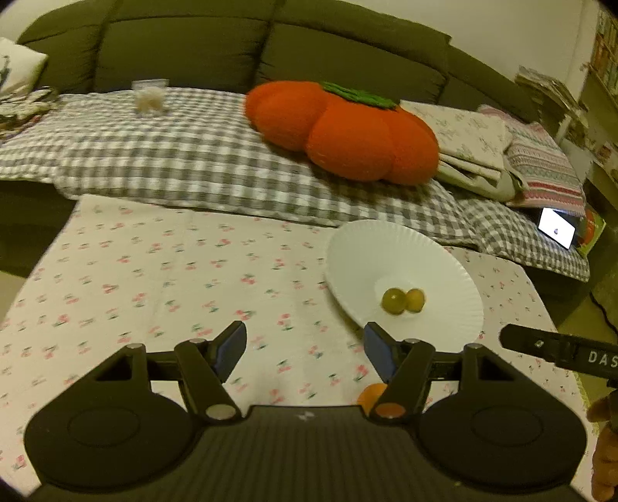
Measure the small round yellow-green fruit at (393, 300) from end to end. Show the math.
Real span: about 2.9 cm
Edges: (391, 313), (397, 288)
Apparent span = sqrt((397 - 391)^2 + (313 - 288)^2) = 26 px
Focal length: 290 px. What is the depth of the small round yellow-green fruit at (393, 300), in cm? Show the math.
Distance from the camera = focal length * real span / apparent span = 290 * 2.9 / 26 = 32.3 cm
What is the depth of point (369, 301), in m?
0.32
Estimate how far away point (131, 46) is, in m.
0.60
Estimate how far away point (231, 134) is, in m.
0.43
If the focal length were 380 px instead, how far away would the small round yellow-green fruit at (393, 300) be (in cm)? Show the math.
Distance from the camera = focal length * real span / apparent span = 380 * 2.9 / 26 = 42.4 cm
